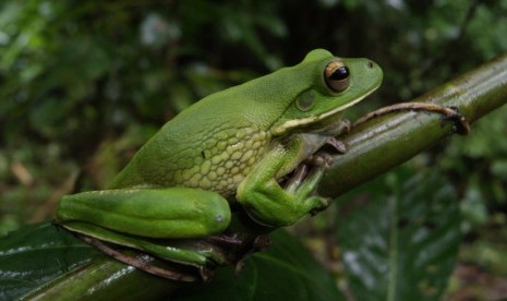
Determine whether the green tree frog is wider than 2.1 centimeters.
Yes
longest dimension the green tree frog
8.0 centimeters
Estimate the camera's range to the green tree frog.
19.4 centimeters
